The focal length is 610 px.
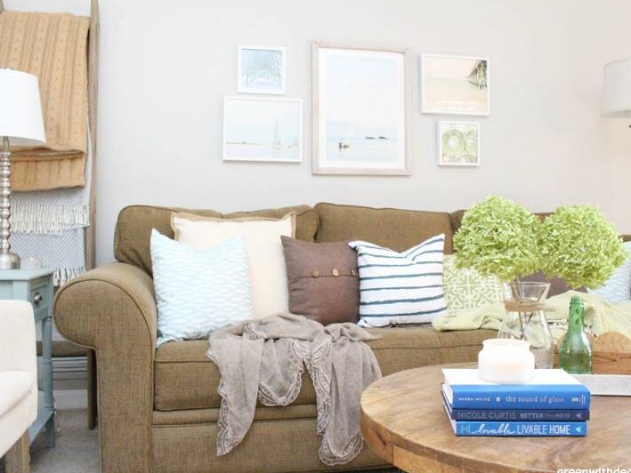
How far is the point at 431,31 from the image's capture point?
128 inches

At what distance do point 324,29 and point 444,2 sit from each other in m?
0.68

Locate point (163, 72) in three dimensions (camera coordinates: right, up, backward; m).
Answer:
(-0.74, 0.80, -2.96)

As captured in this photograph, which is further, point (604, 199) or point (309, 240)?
point (604, 199)

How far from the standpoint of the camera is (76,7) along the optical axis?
289cm

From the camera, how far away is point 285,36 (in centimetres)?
309

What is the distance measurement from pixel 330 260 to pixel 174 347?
2.50 feet

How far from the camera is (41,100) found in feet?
8.90

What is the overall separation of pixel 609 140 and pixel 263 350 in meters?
2.57

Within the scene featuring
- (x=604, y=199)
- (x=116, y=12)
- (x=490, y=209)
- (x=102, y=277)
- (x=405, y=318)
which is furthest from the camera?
(x=604, y=199)

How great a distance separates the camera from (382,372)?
1990mm

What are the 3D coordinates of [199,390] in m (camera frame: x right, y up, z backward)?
(-0.35, -0.47, -1.85)

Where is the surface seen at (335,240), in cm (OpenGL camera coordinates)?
(9, -2, -267)

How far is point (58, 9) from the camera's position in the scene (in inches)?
113

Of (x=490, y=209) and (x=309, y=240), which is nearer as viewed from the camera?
(x=490, y=209)

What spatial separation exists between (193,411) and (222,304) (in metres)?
0.41

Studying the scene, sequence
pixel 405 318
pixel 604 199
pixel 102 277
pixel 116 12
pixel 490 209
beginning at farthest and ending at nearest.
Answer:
1. pixel 604 199
2. pixel 116 12
3. pixel 405 318
4. pixel 102 277
5. pixel 490 209

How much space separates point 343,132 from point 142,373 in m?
1.74

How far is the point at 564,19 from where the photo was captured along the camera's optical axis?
3.43 meters

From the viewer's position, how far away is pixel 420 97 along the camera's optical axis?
3228 millimetres

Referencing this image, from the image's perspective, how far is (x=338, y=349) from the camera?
196 centimetres

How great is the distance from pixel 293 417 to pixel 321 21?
2.06 meters

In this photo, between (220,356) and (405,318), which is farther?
(405,318)
